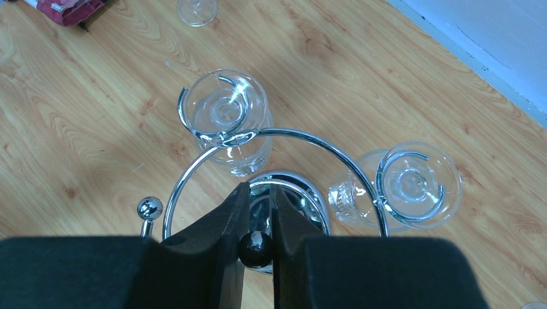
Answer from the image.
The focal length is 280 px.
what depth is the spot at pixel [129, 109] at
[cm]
43.6
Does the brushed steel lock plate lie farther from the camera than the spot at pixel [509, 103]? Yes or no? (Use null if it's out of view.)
null
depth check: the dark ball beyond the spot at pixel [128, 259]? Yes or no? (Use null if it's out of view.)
Yes
